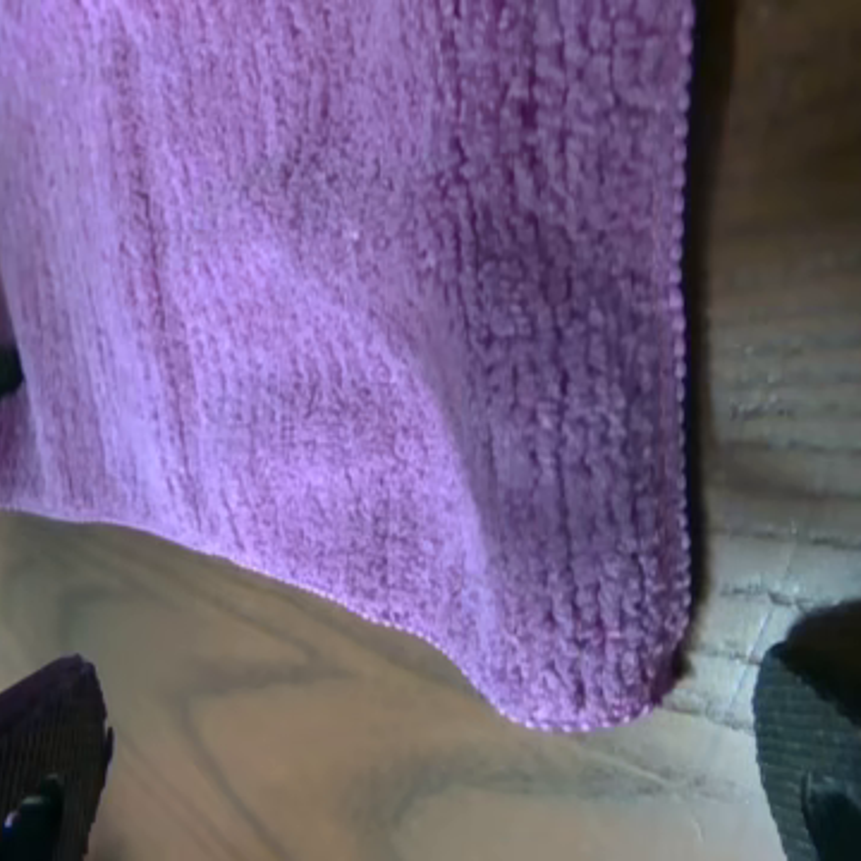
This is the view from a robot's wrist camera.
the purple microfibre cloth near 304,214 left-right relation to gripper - left
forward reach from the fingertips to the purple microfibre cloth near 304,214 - 0.064 m
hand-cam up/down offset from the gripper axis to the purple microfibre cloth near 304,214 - 0.049 m up
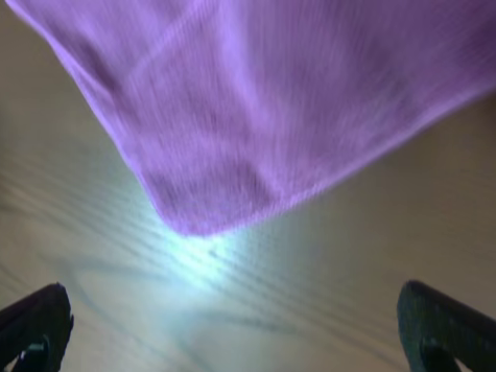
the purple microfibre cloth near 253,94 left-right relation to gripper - right
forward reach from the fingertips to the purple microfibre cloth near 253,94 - 0.107 m
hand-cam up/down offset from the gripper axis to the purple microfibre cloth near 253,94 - 0.042 m up
